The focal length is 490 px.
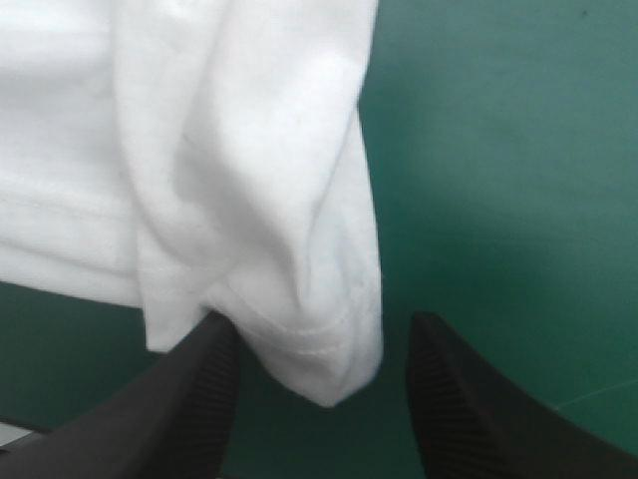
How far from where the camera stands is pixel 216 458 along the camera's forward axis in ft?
0.337

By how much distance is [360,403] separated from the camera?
14.0cm

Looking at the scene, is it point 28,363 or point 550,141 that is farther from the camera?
point 28,363

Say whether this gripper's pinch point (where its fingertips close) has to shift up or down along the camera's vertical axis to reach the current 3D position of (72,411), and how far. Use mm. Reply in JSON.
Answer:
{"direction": "down", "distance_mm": 27}

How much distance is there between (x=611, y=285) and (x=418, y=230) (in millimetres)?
49

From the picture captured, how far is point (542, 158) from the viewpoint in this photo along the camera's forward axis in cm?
11.6

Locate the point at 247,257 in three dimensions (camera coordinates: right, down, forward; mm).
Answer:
(-16, 9, 112)

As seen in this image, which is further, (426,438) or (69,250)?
(69,250)

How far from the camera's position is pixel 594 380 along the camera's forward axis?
13.0 centimetres

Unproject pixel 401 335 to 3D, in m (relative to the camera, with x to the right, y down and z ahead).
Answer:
(0.023, 0.032, 0.133)

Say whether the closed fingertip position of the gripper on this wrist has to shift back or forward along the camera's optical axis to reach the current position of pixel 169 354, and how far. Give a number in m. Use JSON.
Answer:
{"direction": "back", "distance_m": 0.028}

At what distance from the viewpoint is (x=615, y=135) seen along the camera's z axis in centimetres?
11.3

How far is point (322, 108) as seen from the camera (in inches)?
4.12

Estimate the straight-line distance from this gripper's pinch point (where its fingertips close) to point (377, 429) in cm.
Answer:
3.8

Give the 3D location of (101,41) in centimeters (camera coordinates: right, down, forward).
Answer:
(-5.0, -4.0, 11.4)

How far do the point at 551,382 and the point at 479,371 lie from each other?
0.183 ft

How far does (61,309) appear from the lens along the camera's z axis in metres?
0.140

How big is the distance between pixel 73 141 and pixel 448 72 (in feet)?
0.304

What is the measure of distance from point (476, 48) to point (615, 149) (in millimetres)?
40

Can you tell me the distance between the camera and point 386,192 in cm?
12.2

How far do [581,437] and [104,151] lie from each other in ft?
0.379

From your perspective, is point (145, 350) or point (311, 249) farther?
point (145, 350)

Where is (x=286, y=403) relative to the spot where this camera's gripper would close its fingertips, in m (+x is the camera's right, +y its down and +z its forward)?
(-0.010, 0.022, 0.020)

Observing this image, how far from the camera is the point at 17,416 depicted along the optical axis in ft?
0.501
